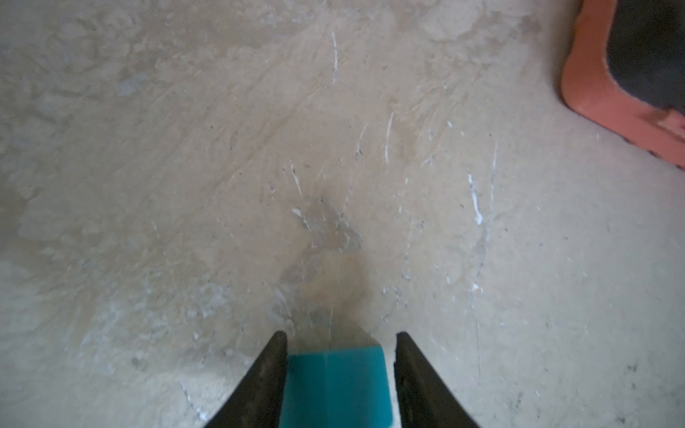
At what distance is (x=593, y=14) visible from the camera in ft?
0.429

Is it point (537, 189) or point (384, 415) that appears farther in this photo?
point (537, 189)

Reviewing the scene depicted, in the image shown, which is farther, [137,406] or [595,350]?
[595,350]

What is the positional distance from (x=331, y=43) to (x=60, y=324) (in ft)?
0.566

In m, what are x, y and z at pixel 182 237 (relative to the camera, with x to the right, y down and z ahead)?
(-0.072, 0.011, 0.110)

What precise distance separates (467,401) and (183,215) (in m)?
0.162

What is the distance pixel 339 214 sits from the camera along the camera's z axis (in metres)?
0.120

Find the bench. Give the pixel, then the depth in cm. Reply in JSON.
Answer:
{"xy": [186, 185], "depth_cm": 11.2}

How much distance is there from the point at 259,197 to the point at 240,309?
4.9 centimetres

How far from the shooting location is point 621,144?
148 mm

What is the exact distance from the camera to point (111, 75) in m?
0.112

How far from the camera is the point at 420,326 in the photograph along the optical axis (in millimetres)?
121

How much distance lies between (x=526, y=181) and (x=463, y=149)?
0.133ft

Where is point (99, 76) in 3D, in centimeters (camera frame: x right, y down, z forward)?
(-11.3, -5.8, 11.2)

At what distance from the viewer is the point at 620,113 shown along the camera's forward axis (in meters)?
0.125

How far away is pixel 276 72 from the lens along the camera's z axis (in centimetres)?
12.3

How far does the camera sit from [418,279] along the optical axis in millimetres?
123
